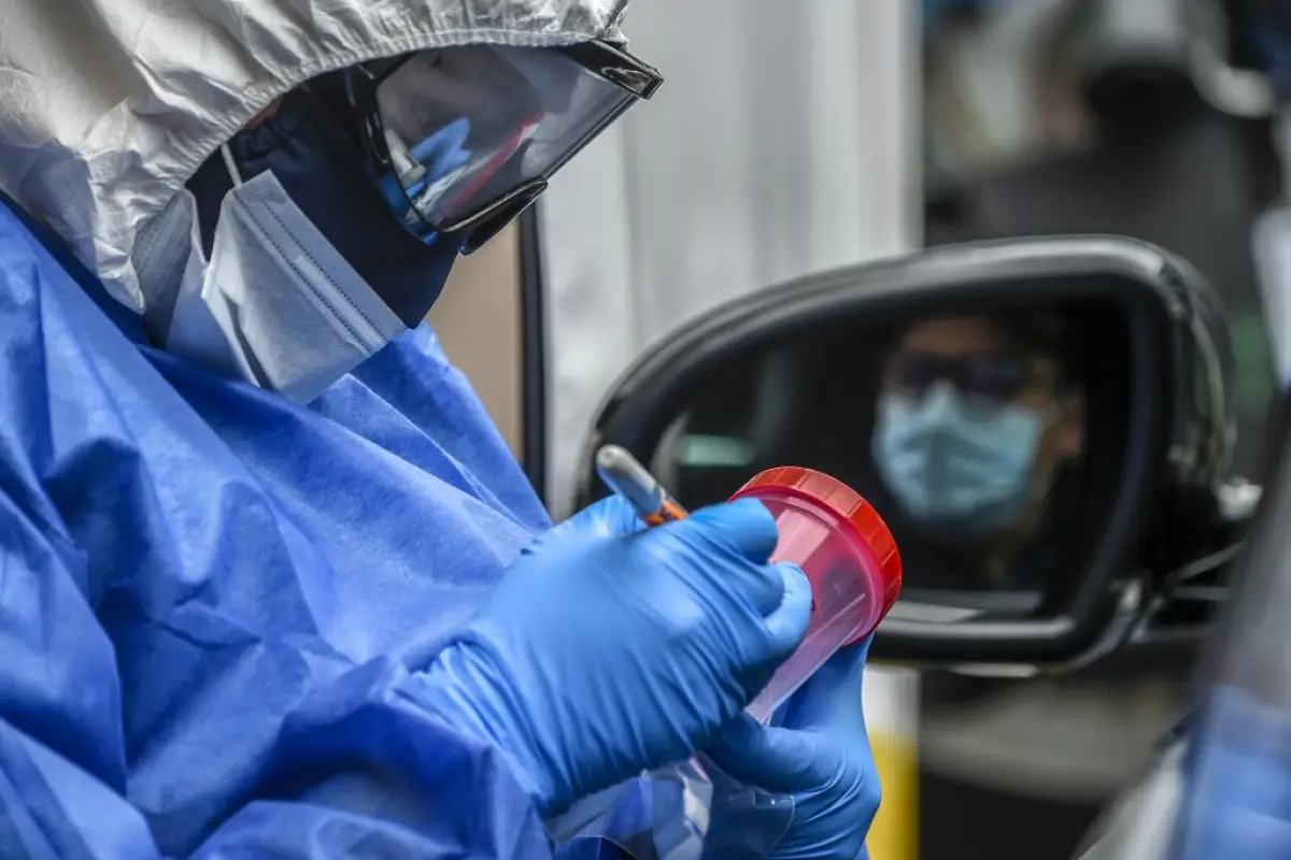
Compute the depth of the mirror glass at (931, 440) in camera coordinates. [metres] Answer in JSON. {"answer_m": 0.927}
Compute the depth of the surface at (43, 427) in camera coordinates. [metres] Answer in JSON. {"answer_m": 0.425}
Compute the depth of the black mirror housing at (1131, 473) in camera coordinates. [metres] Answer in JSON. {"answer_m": 0.702}
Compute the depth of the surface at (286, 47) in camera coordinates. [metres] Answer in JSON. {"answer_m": 0.447}
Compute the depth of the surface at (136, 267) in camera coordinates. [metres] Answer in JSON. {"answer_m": 0.458}
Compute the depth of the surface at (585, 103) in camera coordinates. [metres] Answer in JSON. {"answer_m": 0.498}
